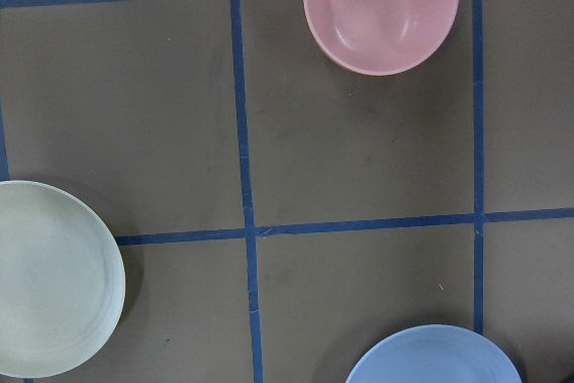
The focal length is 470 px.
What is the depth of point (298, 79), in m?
0.468
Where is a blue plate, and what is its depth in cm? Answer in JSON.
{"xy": [422, 364], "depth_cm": 50.3}
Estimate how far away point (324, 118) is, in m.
0.473
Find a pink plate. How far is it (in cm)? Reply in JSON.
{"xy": [377, 37], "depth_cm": 45.7}
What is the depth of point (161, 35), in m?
0.461
